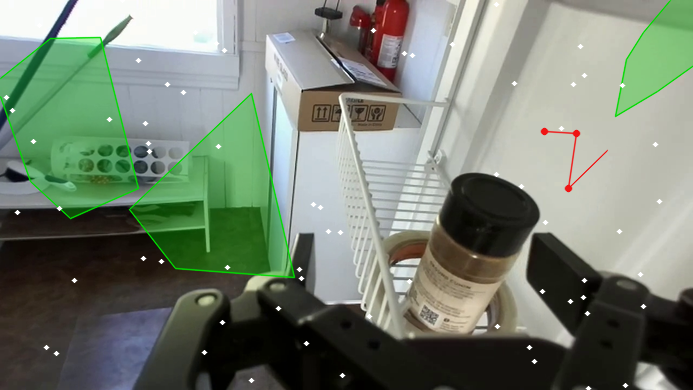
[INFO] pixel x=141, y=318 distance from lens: 53 inches.
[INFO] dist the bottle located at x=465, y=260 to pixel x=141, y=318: 56 inches.
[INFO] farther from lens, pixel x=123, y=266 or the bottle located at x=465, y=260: Pixel x=123, y=266.
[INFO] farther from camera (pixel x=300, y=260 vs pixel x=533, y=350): Pixel x=300, y=260.
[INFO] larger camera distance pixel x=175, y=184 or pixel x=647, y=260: Pixel x=175, y=184.
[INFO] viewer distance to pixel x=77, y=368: 47 inches.
